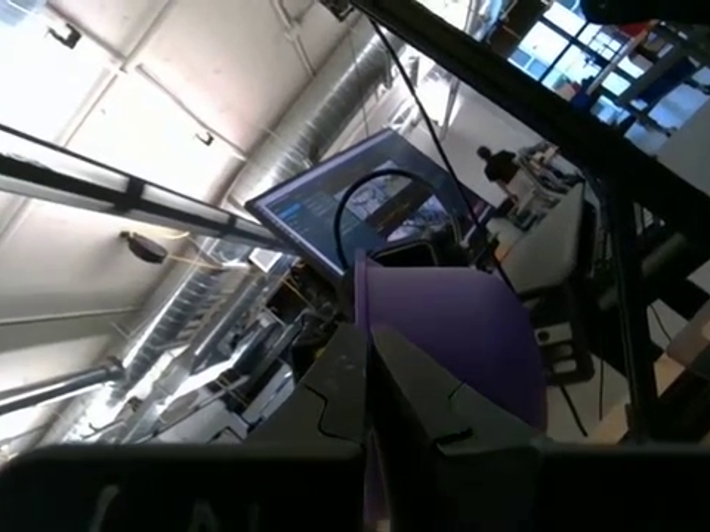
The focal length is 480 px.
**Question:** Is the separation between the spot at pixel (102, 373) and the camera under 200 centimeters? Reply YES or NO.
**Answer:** NO

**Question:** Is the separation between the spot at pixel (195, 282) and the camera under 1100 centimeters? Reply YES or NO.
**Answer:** YES

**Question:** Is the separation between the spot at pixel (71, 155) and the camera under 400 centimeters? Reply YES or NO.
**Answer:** YES

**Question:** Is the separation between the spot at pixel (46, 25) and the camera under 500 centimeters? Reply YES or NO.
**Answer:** YES

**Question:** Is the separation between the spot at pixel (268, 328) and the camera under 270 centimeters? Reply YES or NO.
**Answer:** NO

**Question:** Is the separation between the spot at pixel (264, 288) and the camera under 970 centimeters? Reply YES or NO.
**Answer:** YES

